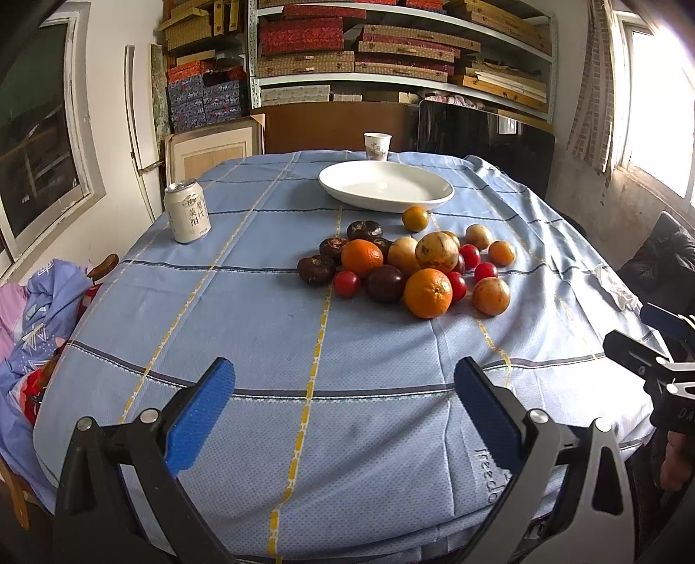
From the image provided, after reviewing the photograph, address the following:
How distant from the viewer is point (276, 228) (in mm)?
389

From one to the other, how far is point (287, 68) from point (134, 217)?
46.47 inches

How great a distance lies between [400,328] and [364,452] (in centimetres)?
12.3

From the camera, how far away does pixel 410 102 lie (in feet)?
4.170

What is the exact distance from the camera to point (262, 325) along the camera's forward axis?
0.800 ft

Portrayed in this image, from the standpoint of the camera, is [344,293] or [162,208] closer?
[344,293]

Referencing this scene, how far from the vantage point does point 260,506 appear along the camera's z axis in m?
0.111

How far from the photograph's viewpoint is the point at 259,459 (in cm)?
13.8

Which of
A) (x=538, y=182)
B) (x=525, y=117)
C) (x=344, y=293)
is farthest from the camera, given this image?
(x=538, y=182)

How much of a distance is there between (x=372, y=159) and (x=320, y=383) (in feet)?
2.050

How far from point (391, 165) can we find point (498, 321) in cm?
45.0

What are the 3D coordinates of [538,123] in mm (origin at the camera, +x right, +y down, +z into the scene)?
(1275, -1069, 1153)

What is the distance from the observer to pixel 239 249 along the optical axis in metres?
0.348

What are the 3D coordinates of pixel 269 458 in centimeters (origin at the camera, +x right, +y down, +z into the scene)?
(-4.7, 10.9, 13.9)

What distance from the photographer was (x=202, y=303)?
0.868 feet

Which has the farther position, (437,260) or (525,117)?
(525,117)

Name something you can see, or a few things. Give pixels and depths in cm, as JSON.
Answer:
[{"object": "blue checked tablecloth", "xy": [269, 330], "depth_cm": 23.8}, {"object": "dark plum", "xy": [385, 282], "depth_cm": 25.7}, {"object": "empty white plate", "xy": [387, 185], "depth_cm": 53.0}]

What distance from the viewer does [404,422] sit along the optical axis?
157 mm
